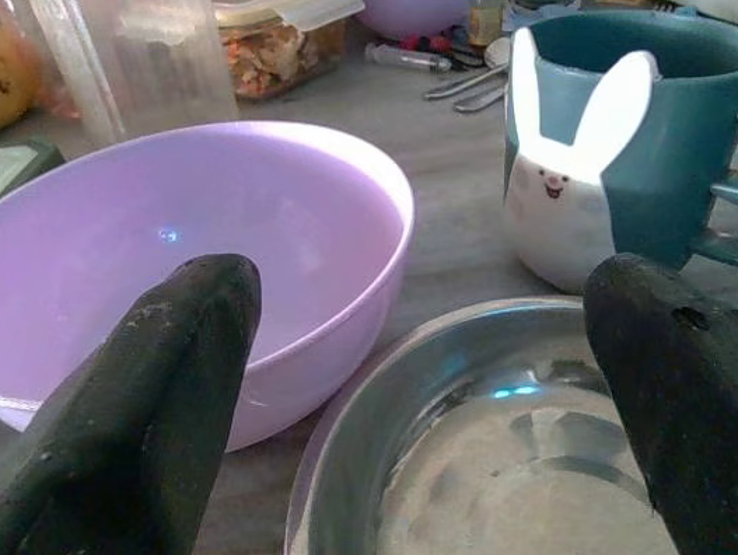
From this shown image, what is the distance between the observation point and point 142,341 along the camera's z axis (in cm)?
7.0

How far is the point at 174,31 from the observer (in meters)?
0.287

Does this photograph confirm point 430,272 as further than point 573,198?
Yes

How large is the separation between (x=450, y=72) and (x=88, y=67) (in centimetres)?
25.4

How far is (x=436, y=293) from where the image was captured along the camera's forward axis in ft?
0.749

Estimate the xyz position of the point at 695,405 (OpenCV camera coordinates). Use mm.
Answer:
(39, 15, 66)

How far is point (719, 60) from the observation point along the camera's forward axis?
188 mm

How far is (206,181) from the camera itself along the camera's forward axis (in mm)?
226

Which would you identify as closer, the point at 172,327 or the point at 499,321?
the point at 172,327

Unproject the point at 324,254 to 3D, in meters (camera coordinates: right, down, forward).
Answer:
(-0.016, -0.009, 0.210)

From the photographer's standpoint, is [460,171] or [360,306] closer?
[360,306]

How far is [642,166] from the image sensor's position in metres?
0.170

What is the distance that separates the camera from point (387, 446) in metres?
0.159

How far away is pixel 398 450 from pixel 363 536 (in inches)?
0.97

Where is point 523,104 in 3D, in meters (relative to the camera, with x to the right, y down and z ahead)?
(0.052, -0.058, 0.185)

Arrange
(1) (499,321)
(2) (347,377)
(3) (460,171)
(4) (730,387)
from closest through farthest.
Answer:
(4) (730,387) < (2) (347,377) < (1) (499,321) < (3) (460,171)

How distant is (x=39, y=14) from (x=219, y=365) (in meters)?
0.286

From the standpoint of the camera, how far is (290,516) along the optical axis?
0.448 ft

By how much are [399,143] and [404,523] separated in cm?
23.5

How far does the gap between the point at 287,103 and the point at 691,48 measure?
272mm

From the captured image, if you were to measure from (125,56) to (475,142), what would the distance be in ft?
0.634

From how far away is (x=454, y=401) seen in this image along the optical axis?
0.176 meters

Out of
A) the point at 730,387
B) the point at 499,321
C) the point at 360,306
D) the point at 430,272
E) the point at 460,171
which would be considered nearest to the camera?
the point at 730,387
